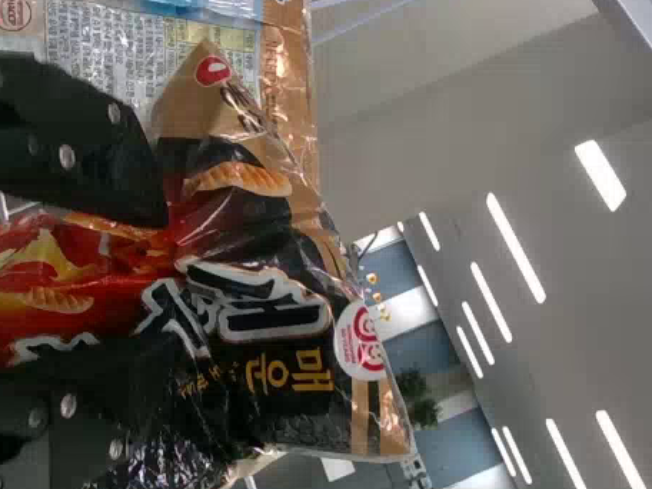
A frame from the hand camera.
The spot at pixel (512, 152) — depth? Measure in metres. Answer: 1.933 m from the camera.
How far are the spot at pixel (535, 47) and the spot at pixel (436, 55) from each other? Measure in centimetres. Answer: roughly 25.9 cm
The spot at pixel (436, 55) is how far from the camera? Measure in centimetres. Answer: Approximately 145.6 cm.
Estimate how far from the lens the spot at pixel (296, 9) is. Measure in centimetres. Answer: Somewhere near 27.7 cm.
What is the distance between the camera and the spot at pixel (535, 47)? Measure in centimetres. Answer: Close to 145.3 cm.
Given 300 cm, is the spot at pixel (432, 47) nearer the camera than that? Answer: Yes
